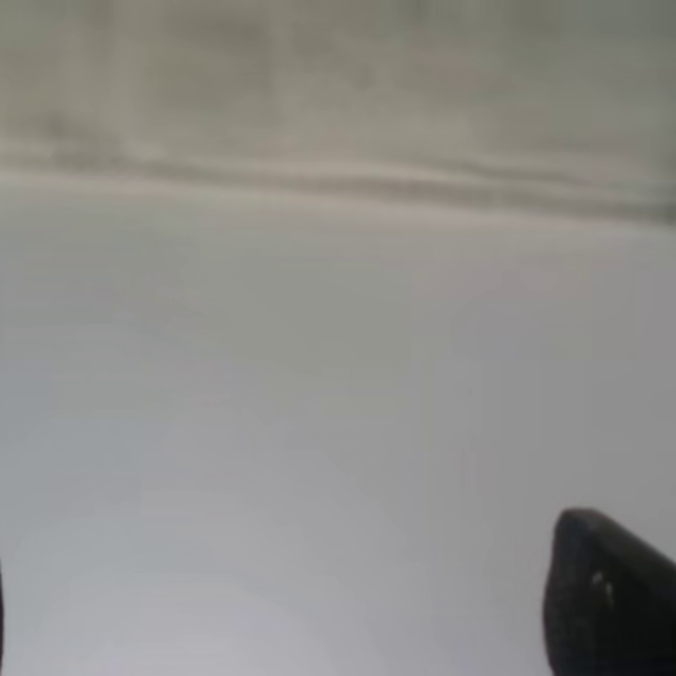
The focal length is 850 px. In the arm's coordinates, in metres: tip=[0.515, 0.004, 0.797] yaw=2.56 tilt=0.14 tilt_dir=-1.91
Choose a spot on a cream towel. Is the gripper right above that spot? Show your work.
Cream towel: pixel (231, 72)
Spot straight below the gripper: (263, 407)
Error right in the image ≈ -0.006 m
Error up in the image ≈ 0.068 m
Image right, in the arm's axes = (cos(yaw), sin(yaw)) = (cos(2.56), sin(2.56)) = (-0.836, 0.549)
Image up, in the arm's axes = (-sin(yaw), cos(yaw)) = (-0.549, -0.836)
Move = error right * image right + error up * image up = -0.006 * (-0.836, 0.549) + 0.068 * (-0.549, -0.836) = (-0.032, -0.060) m
Target = tip + move = (0.515, 0.004) + (-0.032, -0.060) = (0.483, -0.056) m
Length of the move = sqrt((-0.032)^2 + (-0.060)^2) = 0.068 m
Lined up (within 0.02 m)? 0.068 >= 0.02, so no
